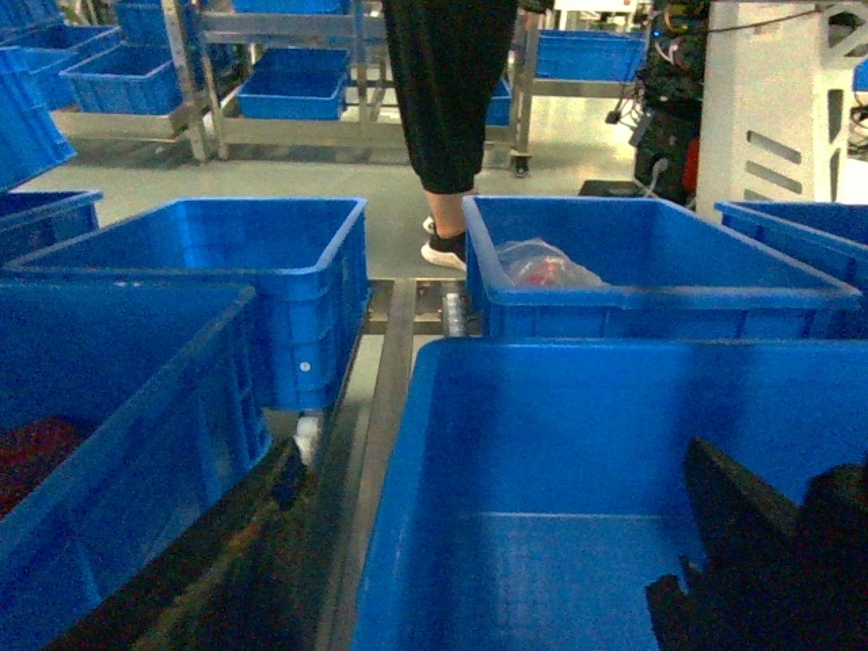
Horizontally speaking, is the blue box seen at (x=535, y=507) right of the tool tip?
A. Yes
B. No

A

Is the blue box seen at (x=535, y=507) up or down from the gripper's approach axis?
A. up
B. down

B

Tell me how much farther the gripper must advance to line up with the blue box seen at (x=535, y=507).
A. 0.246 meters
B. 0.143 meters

A

